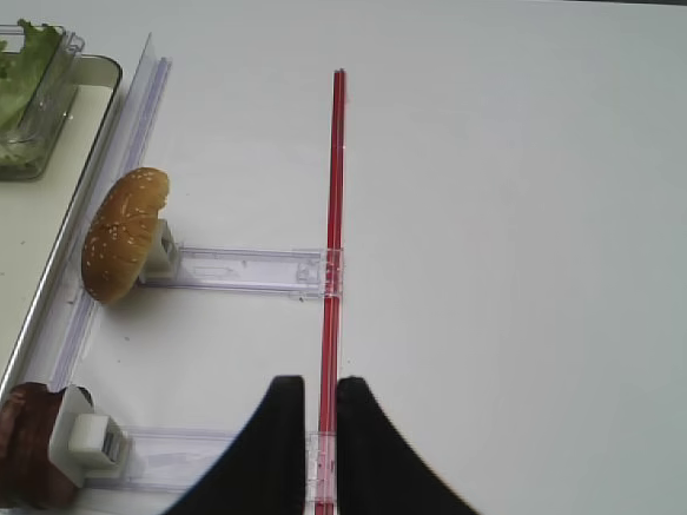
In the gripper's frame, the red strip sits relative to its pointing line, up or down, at 14.1 cm down.
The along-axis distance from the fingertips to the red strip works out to 18.6 cm.
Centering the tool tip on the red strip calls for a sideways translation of 0.5 cm right.
